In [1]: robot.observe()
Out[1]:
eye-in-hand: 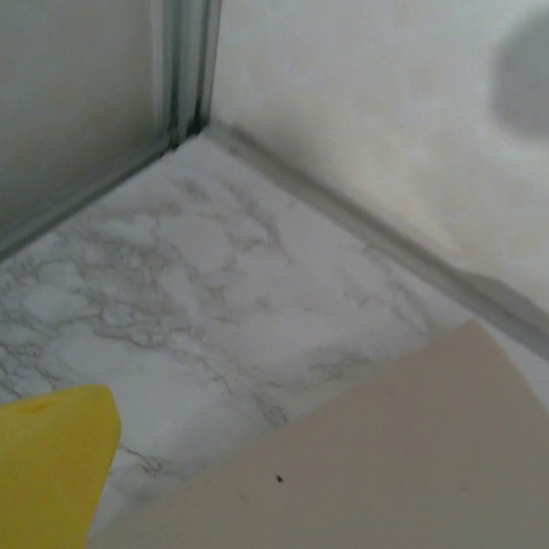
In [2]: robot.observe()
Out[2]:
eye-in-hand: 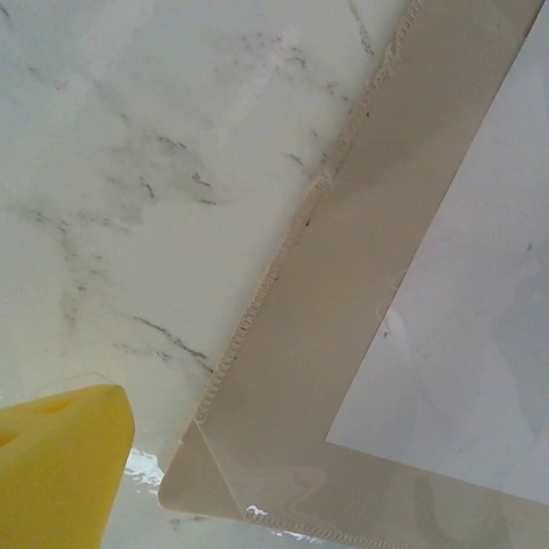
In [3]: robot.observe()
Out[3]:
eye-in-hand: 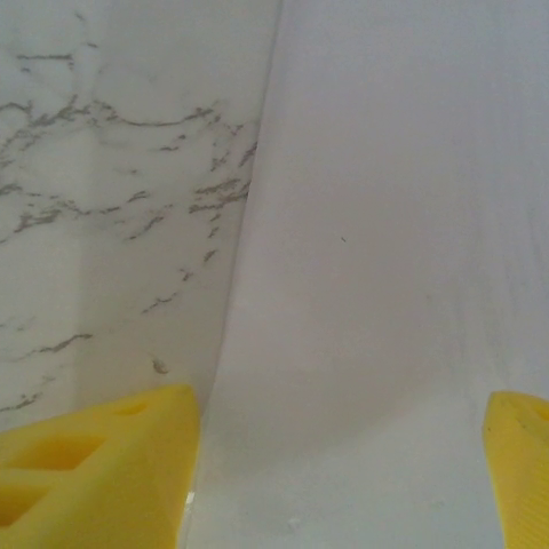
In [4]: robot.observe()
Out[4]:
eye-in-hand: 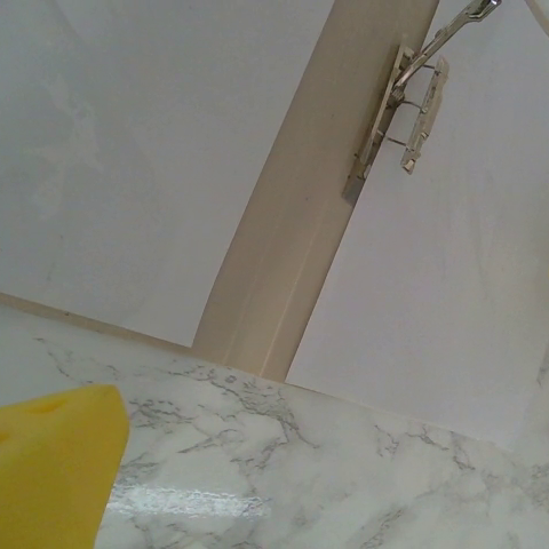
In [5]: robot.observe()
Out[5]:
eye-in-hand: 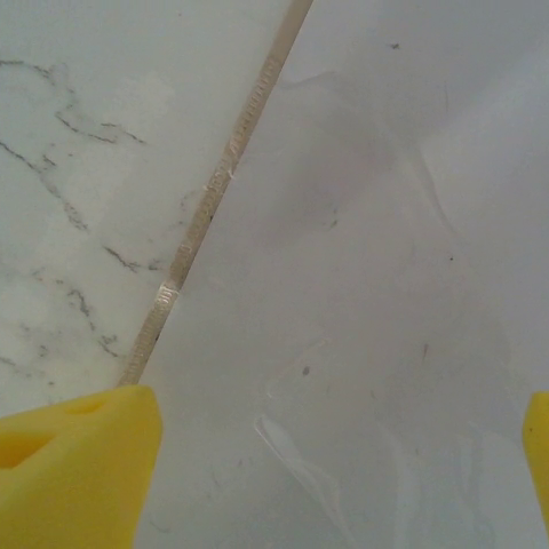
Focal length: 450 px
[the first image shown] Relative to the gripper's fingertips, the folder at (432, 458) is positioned 54 mm right, 159 mm down and 112 mm forward.
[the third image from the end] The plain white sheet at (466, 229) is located 54 mm from the end effector's fingertips.
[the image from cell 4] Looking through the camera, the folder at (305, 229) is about 238 mm away.
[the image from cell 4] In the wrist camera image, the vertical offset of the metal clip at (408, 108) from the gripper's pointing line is 26 mm up.
